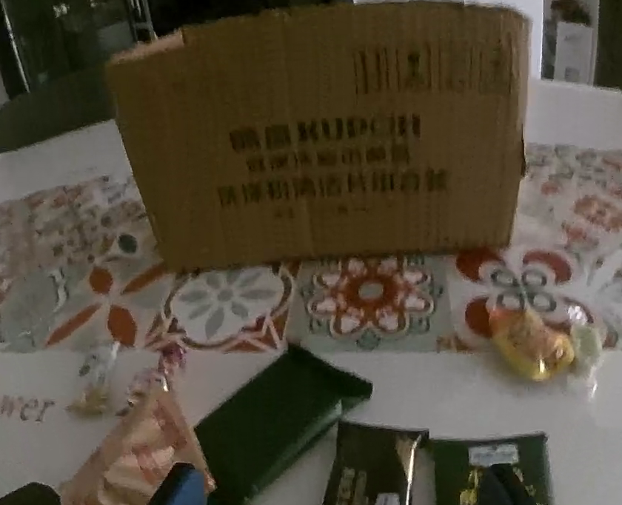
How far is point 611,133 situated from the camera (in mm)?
450

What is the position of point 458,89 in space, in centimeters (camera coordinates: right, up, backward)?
(7.4, 8.7, -21.8)

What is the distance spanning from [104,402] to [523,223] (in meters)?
0.29

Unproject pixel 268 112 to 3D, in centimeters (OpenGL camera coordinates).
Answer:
(-2.3, 7.5, -23.5)

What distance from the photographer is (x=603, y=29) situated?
2572 millimetres

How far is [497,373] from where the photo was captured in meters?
0.20

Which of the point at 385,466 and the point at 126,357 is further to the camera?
the point at 126,357

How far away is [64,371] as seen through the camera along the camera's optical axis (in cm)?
24.9

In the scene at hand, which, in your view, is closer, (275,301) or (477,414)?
(477,414)

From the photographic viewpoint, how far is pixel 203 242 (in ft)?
0.94

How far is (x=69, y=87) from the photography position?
801 millimetres

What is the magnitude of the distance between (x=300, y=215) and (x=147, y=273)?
5.00 inches

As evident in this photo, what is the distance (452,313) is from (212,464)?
0.484 ft

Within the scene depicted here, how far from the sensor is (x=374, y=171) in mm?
251

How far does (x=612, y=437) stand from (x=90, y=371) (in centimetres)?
27.1

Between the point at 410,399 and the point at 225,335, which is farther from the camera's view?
the point at 225,335

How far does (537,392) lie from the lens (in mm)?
188

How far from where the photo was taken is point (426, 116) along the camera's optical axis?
0.750 ft

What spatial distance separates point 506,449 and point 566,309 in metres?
0.11

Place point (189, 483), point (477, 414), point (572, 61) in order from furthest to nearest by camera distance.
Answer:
point (572, 61) > point (477, 414) > point (189, 483)

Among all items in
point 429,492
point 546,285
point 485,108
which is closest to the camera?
point 429,492

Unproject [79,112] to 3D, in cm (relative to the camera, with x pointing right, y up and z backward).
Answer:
(-46.2, 30.1, -81.0)

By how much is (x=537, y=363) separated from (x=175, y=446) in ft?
0.53
